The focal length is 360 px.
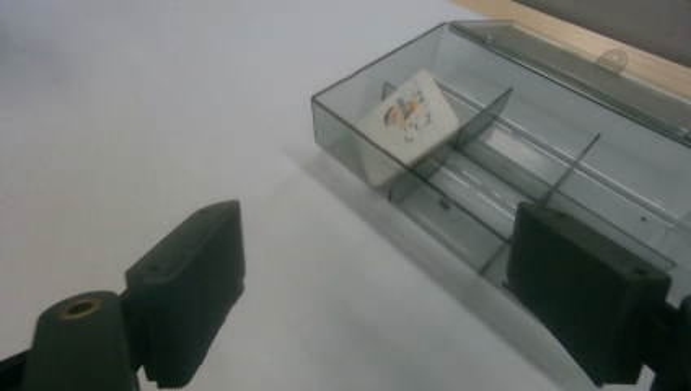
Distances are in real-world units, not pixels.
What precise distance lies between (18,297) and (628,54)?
460 mm

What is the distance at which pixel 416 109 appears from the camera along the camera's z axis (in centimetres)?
20.4

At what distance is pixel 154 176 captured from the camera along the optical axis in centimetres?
21.5

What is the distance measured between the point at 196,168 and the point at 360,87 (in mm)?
114

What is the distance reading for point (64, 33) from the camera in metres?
0.30

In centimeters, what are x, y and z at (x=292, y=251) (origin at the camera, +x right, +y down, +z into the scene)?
(-2.8, 3.0, 19.1)

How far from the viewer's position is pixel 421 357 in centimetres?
16.2

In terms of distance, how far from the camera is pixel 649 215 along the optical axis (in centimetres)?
20.2

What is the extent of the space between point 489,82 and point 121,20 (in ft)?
1.05

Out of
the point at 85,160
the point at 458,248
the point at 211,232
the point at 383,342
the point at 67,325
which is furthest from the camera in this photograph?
the point at 85,160

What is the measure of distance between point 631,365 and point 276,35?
0.32 meters

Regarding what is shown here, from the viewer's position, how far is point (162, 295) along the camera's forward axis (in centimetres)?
6.3

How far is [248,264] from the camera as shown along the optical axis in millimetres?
186

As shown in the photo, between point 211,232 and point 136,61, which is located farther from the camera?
point 136,61

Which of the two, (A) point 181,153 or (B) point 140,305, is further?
(A) point 181,153

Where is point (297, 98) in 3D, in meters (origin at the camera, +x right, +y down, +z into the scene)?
(-0.035, -0.071, 0.260)

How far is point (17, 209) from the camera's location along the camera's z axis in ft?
0.66
